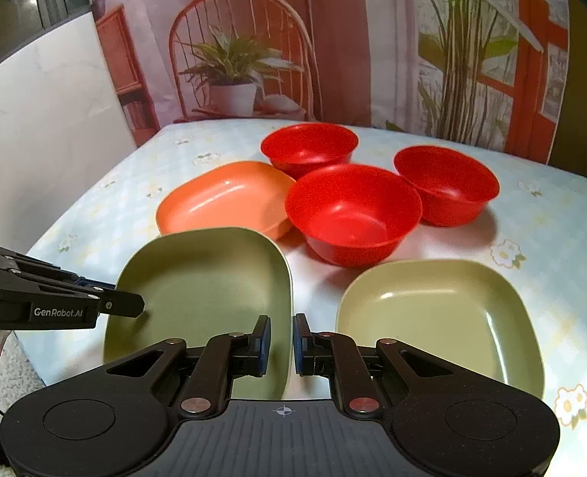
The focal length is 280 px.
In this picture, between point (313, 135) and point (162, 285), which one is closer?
point (162, 285)

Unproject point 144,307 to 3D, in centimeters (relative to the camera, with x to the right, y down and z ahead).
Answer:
(-11.0, 5.0, 18.8)

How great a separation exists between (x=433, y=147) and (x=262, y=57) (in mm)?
443

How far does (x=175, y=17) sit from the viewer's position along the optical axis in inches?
20.40

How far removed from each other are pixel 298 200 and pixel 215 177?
137 millimetres

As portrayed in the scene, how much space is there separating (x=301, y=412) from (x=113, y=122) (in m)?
1.249

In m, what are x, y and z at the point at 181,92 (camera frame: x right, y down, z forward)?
(-0.309, -0.418, 0.693)

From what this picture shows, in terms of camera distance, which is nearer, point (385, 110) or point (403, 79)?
point (403, 79)

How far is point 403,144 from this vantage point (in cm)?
41.7

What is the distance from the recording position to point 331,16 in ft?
1.386

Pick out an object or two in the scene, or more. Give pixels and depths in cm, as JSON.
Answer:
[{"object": "lighter green plate", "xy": [440, 316], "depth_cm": 19.6}, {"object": "potted plant", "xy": [233, 82], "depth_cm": 61.1}]

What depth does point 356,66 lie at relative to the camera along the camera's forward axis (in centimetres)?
48.4

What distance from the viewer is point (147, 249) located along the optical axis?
0.636ft

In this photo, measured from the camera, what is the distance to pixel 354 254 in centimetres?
21.2

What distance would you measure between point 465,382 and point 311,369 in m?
0.053

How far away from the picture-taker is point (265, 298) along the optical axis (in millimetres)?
184

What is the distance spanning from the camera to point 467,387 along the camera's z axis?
0.055 meters

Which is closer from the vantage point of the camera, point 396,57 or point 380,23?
point 380,23
